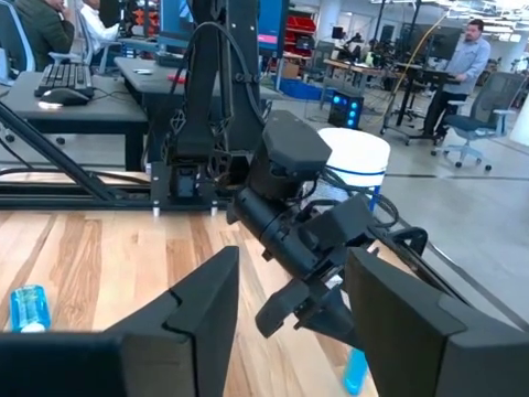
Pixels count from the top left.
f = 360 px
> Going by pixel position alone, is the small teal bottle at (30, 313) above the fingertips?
no
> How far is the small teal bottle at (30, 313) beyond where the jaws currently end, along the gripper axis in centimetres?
22.5
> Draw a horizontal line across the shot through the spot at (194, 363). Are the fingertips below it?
no
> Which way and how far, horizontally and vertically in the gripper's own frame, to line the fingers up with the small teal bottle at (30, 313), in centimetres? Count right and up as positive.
(-26.2, -19.9)
